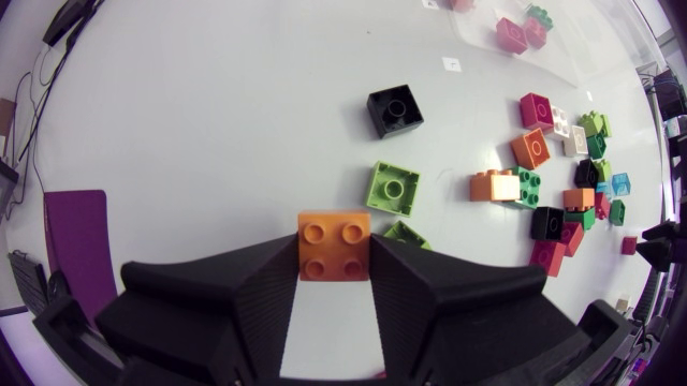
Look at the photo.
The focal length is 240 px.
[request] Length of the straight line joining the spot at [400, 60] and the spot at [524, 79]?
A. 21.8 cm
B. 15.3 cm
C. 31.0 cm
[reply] B. 15.3 cm
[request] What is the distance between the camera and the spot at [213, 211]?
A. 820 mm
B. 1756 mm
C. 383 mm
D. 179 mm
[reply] D. 179 mm
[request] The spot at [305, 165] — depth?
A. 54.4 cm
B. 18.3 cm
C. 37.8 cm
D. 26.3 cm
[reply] B. 18.3 cm
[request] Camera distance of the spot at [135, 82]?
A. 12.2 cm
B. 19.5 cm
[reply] B. 19.5 cm
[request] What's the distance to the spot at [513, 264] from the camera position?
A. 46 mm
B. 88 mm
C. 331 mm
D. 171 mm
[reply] D. 171 mm
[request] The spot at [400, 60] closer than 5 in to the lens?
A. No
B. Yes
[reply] A. No
